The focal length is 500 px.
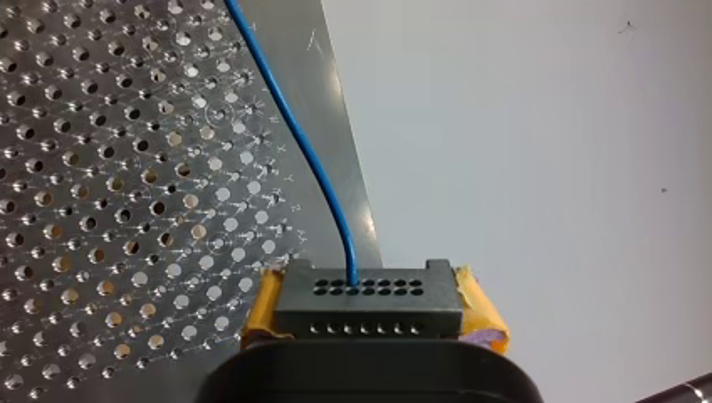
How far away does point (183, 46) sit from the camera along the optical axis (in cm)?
31.6

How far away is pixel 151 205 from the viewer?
0.311 metres

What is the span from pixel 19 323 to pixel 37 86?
13.9 centimetres

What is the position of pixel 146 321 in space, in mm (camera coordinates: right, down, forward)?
(-129, 65, 310)

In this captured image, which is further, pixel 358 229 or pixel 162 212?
pixel 358 229

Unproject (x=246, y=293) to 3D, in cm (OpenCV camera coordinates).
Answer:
(-7.2, 4.9, 32.4)

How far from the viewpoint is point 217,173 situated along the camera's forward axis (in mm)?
320

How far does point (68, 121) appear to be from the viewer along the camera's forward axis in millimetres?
302

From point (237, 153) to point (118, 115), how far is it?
0.240 feet

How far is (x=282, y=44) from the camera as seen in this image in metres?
0.331

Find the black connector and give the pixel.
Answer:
(370,306)

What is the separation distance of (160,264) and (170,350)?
53 millimetres

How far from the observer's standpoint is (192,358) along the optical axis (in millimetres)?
316

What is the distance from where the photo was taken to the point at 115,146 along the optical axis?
0.307m

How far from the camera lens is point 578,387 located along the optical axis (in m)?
0.433

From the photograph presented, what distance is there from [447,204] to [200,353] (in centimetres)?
22.1

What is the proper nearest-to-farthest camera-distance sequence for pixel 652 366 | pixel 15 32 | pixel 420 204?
pixel 15 32 → pixel 420 204 → pixel 652 366

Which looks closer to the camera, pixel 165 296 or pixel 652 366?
pixel 165 296
